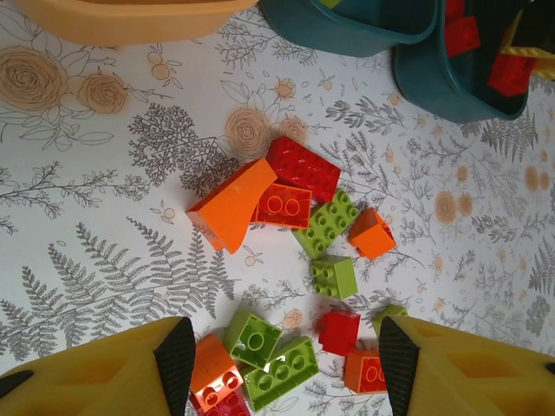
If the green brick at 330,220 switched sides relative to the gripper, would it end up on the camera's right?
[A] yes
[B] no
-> B
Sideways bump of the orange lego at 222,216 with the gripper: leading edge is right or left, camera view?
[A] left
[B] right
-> A
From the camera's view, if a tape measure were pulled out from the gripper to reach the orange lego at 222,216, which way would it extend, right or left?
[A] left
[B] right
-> A
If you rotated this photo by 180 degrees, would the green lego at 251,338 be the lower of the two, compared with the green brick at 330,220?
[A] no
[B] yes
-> A
